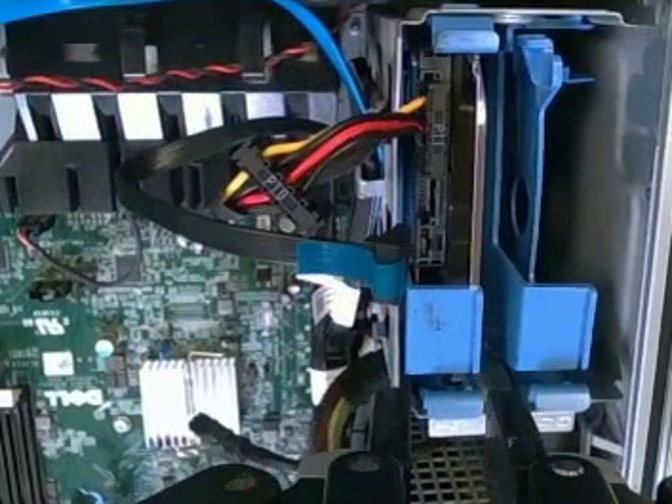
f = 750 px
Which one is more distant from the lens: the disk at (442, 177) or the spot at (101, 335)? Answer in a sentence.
Between the disk at (442, 177) and the spot at (101, 335), the greater distance from the camera belongs to the spot at (101, 335).
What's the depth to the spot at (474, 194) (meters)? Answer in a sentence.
The estimated depth of the spot at (474, 194) from the camera is 0.208 metres.
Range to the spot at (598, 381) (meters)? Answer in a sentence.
Looking through the camera, the spot at (598, 381) is about 0.228 metres away.
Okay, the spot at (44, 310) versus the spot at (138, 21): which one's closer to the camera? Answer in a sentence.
In the depth comparison of the spot at (44, 310) and the spot at (138, 21), the closer one is the spot at (138, 21).
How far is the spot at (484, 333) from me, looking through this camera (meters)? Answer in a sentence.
In this image, the depth of the spot at (484, 333) is roughly 0.238 metres.
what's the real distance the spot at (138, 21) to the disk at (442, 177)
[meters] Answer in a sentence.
A straight line from the spot at (138, 21) to the disk at (442, 177) would be 0.107 metres long.
